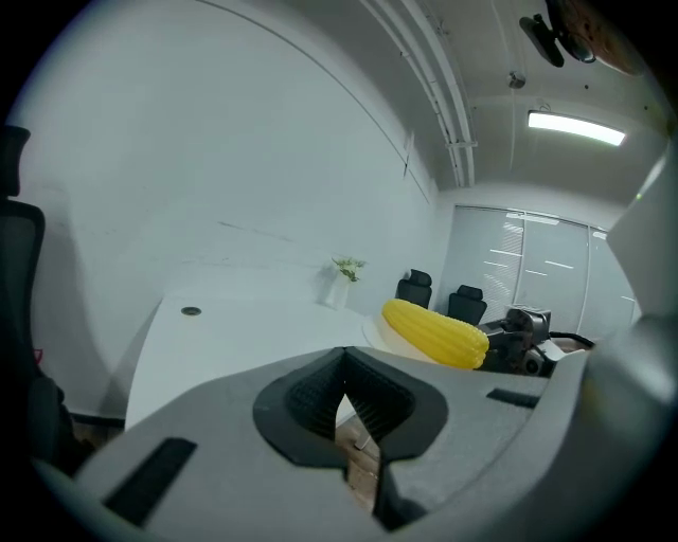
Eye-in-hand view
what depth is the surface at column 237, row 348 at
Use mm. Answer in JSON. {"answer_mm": 352}
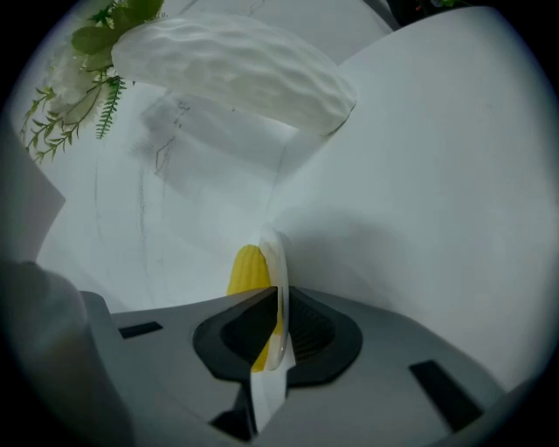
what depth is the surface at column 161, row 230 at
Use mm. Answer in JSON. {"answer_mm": 176}
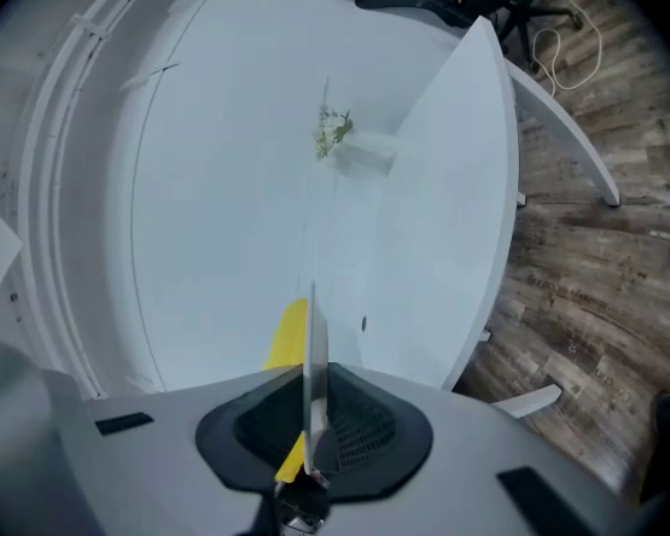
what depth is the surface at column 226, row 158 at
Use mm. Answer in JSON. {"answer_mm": 708}
